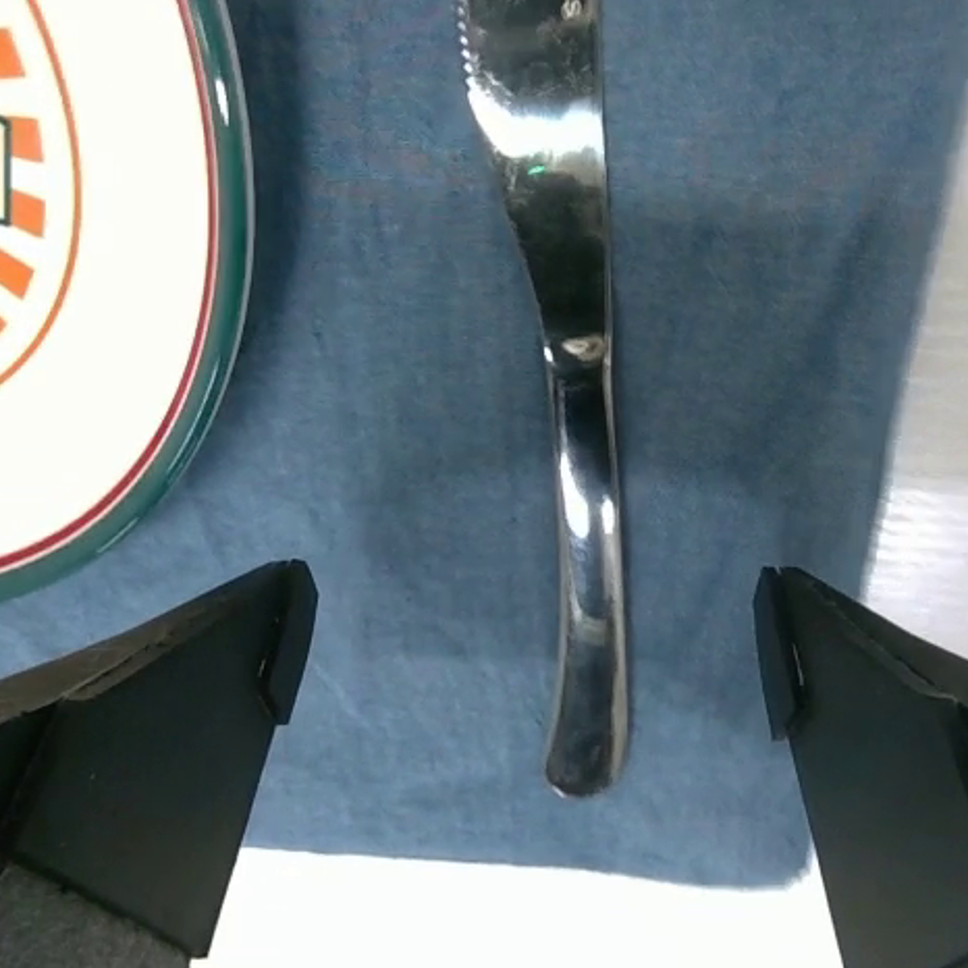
whats the distance to the round plate near (67, 200) from the gripper fingers
Report lengths in meters. Return JSON.
Answer: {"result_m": 0.108}
How far away from the fingertips is the handle near (588, 736), in meters? Return JSON.
Answer: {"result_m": 0.053}
How far must the end effector move forward until its tips are level with the silver knife near (528, 38), in meters? Return JSON.
Answer: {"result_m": 0.054}
